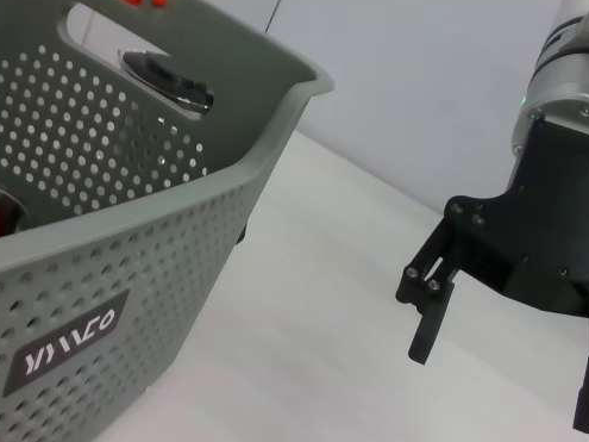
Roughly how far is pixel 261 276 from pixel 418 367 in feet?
0.447

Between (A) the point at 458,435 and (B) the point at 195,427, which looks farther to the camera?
(A) the point at 458,435

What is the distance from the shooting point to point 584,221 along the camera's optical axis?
40.6 cm

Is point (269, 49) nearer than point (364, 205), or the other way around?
point (269, 49)

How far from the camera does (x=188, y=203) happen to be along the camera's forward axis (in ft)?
0.833

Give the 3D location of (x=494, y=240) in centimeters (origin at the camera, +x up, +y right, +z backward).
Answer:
(-1.0, 10.7, -39.8)

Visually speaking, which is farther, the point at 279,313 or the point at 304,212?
the point at 304,212

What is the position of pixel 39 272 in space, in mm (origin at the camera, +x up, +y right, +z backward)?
(-15, -73, -206)

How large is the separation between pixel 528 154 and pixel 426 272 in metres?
0.099

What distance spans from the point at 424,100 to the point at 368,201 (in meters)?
0.157

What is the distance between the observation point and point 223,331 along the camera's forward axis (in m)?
0.475

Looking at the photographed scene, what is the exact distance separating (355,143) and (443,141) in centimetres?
11.1

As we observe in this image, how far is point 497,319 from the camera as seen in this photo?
70.0 cm

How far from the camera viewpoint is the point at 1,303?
0.652 feet

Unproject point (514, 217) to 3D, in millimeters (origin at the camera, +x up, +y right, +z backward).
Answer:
(2, 121, -408)

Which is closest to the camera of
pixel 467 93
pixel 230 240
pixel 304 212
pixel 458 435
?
pixel 230 240

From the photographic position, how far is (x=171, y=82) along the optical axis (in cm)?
49.8

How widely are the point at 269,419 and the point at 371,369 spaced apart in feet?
0.395

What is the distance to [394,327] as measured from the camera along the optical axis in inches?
23.23

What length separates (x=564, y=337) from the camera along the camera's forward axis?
0.735 meters

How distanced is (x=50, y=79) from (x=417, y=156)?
1.842 feet

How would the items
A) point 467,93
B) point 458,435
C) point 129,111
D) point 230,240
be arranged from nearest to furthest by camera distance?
1. point 230,240
2. point 129,111
3. point 458,435
4. point 467,93

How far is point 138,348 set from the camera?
31.7 cm
